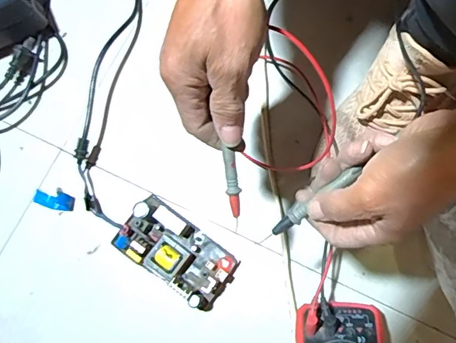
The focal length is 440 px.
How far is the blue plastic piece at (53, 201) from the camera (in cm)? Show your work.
Edges: (34, 195), (74, 202)
Actual span ≈ 4.7 cm
Span in the image = √((74 − 34)² + (202 − 195)²) = 41 px
Distance from the camera = focal length × actual span / span in the image = 440 × 4.7 / 41 = 50.4 cm
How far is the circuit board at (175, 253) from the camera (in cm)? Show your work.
Edges: (128, 217), (224, 290)
Actual span ≈ 13.0 cm
Span in the image = √((224 − 128)² + (290 − 217)²) = 121 px
Distance from the camera = focal length × actual span / span in the image = 440 × 13.0 / 121 = 47.3 cm
